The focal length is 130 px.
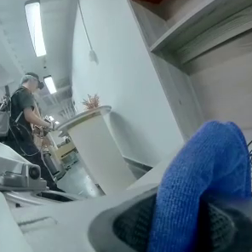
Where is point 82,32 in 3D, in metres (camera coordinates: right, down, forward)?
(-0.626, -1.120, 1.471)

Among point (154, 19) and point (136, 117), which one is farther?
point (136, 117)

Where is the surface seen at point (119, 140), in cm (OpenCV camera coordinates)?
(-8.2, 18.5, 167.0)

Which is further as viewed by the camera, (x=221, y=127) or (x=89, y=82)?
(x=89, y=82)

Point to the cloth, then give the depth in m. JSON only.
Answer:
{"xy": [197, 188], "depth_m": 0.065}

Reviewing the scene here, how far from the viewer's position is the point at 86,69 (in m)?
1.762

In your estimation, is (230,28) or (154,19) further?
(154,19)

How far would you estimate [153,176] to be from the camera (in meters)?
0.351

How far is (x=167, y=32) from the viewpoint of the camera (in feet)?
0.876

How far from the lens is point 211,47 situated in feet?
0.916

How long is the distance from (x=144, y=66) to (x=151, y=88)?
135 millimetres

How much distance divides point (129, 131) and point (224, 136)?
1.193 metres

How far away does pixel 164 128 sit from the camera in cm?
76.9

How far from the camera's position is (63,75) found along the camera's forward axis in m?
3.444

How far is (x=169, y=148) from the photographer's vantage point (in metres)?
0.820

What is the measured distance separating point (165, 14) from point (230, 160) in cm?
52.9

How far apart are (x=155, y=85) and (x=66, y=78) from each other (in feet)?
12.007

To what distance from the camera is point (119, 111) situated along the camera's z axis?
1283 millimetres
